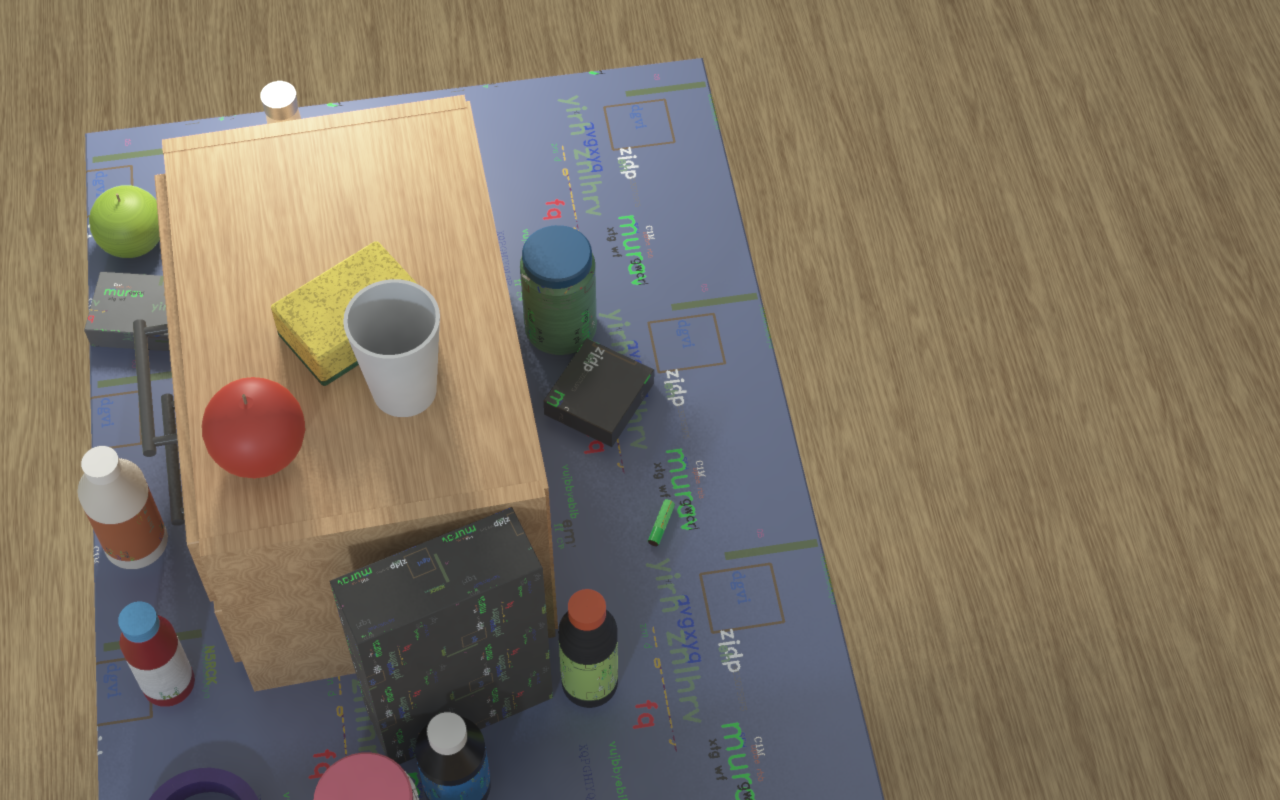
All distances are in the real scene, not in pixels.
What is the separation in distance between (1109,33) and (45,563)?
6.382 ft

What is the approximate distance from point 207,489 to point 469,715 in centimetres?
29.7

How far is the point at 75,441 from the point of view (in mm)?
2883

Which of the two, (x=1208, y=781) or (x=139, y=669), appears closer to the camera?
(x=139, y=669)

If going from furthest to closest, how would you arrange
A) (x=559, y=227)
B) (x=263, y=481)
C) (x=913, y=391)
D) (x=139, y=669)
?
(x=913, y=391) → (x=559, y=227) → (x=139, y=669) → (x=263, y=481)

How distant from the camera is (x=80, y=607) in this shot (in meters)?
2.738

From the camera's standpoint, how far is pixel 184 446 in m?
1.509

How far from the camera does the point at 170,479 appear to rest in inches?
66.01

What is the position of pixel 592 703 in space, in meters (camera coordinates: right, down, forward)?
(-0.040, 0.255, 1.634)

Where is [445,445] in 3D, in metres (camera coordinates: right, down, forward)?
(-0.149, 0.035, 1.491)

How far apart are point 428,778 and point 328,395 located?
0.312 meters

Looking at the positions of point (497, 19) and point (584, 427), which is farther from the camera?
point (497, 19)

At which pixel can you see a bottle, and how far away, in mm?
(453, 759), 1514 mm

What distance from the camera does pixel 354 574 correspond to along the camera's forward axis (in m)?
1.437

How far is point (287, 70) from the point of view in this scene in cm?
327.2

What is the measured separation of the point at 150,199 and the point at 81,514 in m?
1.078

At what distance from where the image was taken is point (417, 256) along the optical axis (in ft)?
5.206

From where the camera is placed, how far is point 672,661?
5.462 feet
